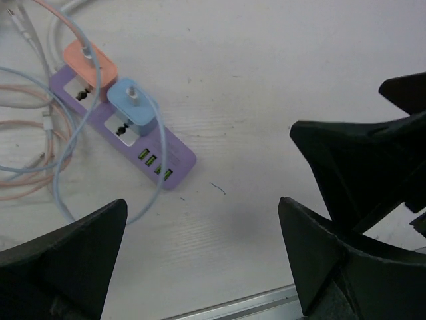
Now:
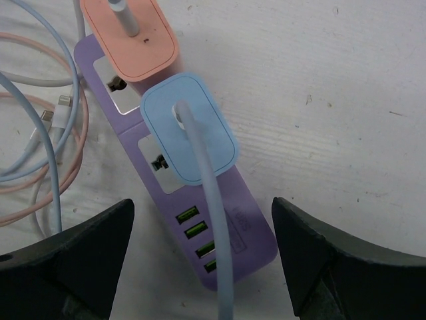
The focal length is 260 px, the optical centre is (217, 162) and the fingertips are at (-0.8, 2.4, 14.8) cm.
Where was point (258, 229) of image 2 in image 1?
[183, 150]
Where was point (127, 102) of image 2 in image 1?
[90, 104]
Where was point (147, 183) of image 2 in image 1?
[115, 144]
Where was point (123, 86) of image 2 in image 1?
[84, 96]
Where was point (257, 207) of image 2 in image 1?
[178, 139]
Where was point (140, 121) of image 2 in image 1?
[102, 112]
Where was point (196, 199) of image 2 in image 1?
[146, 144]
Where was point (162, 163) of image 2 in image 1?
[120, 132]
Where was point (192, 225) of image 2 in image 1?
[148, 159]
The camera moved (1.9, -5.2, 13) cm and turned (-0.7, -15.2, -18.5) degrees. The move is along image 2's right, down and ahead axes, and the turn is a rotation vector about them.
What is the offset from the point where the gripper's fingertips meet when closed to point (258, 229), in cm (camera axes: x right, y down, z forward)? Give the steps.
In image 1: (183, 150)
Lens distortion: small
Corrected for the turn = (183, 150) rotated by (0.7, 15.2, 18.5) degrees = (257, 148)
Shift in y = 148 − 229 = -81 px
Pixels from centre = 148 − 162 = -14 px
Depth = (focal length × move down − pixels from centre × move ahead) / shift = (260 × (-5.2) − (-14) × 13) / (-81) = (-1352 − (-182)) / (-81) = -1170 / (-81) = 14.4 cm
Right of the camera = (x − centre x) × depth / focal length = (258 − 217) × 14.4 / 260 = 2.3 cm
Down from the camera = (y − centre y) × depth / focal length = (229 − 162) × 14.4 / 260 = 3.7 cm
From the fingertips = (right, down, depth) − fingertips = (2.3, 3.7, 14.4) − (-0.8, 2.4, 14.8) = (3.1, 1.3, -0.4) cm
Is that point where the fingertips would close? maybe
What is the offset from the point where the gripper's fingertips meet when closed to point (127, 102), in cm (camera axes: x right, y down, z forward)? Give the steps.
In image 1: (90, 104)
Lens distortion: small
Corrected for the turn = (90, 104) rotated by (0.7, 15.2, 18.5) degrees = (189, 81)
Shift in x = 189 − 127 = 62 px
Pixels from centre = 189 − 217 = -28 px
Depth = (focal length × move right − pixels from centre × move ahead) / shift = (260 × 1.9 − (-28) × 13) / 62 = (494 − (-364)) / 62 = 858 / 62 = 13.8 cm
Right of the camera = (x − centre x) × depth / focal length = (127 − 217) × 13.8 / 260 = -4.8 cm
Down from the camera = (y − centre y) × depth / focal length = (102 − 162) × 13.8 / 260 = -3.2 cm
From the fingertips = (right, down, depth) − fingertips = (-4.8, -3.2, 13.8) − (-0.8, 2.4, 14.8) = (-4.0, -5.6, -1.0) cm
Is that point where the fingertips would close? no
